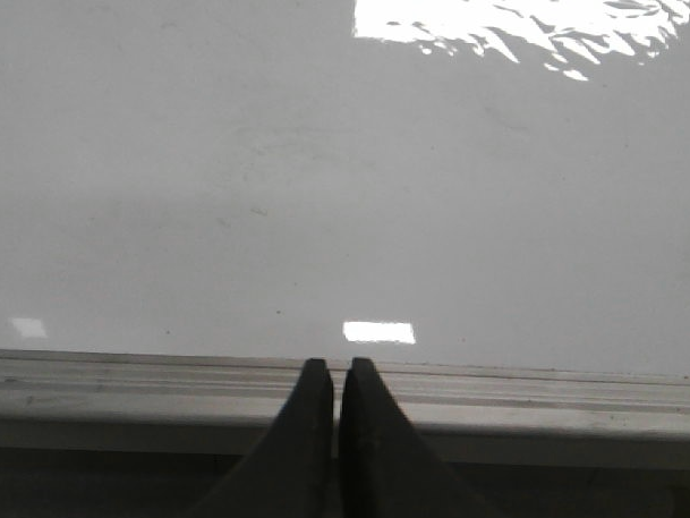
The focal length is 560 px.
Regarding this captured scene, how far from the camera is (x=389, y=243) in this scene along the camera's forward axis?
18.4cm

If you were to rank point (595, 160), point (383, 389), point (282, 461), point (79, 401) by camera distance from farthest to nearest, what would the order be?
1. point (595, 160)
2. point (79, 401)
3. point (383, 389)
4. point (282, 461)

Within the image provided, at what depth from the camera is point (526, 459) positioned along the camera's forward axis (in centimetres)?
18.5

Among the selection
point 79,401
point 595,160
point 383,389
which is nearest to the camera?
point 383,389

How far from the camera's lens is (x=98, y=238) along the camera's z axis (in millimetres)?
179

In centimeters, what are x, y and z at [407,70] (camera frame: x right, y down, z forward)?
(2.1, -6.4, 18.8)

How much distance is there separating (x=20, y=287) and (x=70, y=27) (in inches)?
3.37

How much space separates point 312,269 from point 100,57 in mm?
98

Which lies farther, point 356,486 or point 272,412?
point 272,412

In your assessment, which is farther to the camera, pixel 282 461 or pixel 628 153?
pixel 628 153

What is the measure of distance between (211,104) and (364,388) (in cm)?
12.2

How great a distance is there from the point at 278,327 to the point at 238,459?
4.6cm

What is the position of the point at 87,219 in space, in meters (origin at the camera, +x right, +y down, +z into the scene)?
(-0.082, -0.013, 0.179)

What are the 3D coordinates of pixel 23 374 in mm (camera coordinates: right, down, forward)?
(-99, 36, 174)

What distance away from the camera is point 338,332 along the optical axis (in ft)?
0.594

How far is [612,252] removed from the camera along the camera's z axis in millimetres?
188

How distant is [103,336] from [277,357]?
0.180 feet

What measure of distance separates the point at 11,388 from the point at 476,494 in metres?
0.155

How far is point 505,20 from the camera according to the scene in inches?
7.78

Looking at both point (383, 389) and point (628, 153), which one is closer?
point (383, 389)

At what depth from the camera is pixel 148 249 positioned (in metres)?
0.180

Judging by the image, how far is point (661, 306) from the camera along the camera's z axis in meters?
0.186

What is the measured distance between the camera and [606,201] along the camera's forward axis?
190 mm
